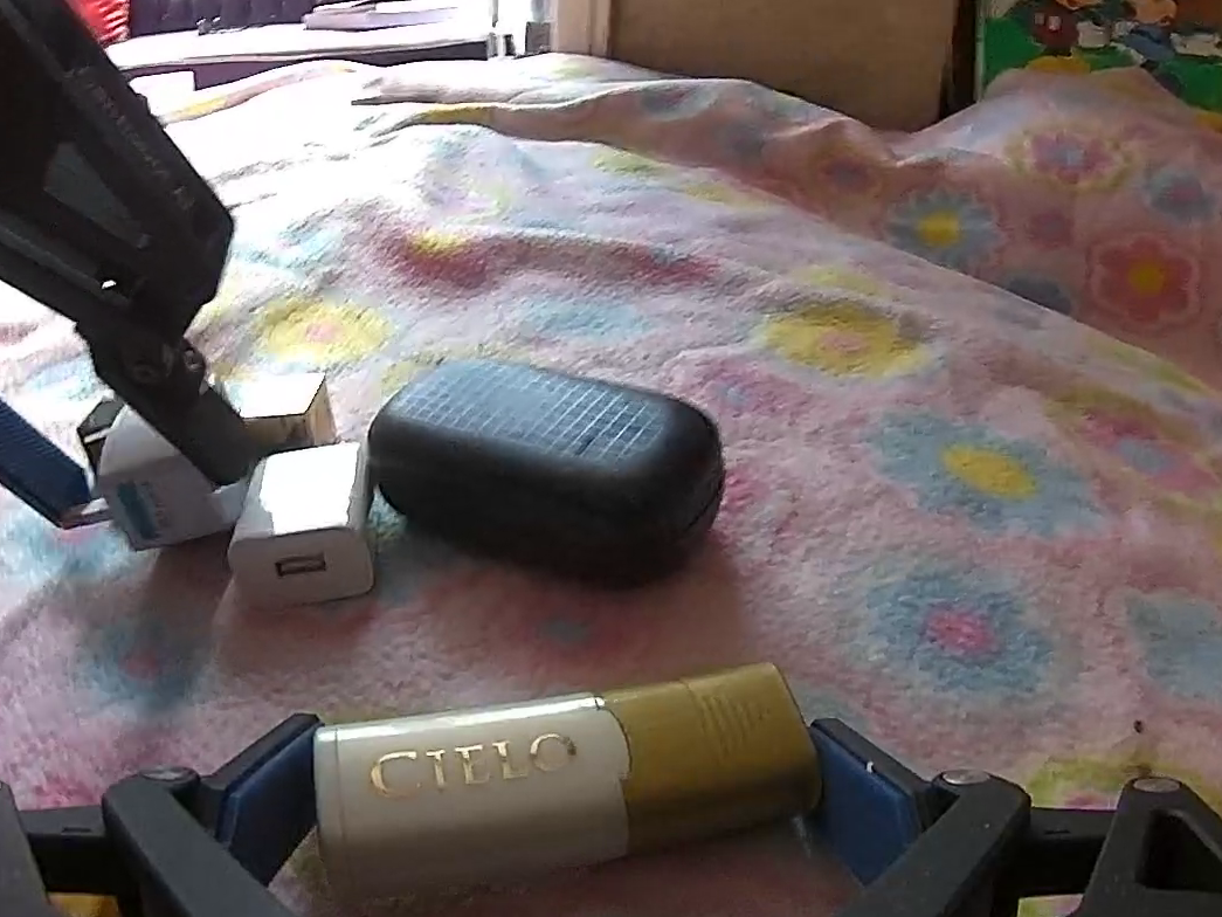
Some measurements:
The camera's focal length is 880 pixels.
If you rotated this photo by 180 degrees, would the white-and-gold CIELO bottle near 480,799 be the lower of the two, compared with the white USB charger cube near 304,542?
no
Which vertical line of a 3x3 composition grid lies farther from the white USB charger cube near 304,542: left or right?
right
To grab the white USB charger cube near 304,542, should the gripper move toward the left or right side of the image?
left
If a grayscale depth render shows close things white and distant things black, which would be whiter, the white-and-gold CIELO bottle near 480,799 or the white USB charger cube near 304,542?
the white-and-gold CIELO bottle
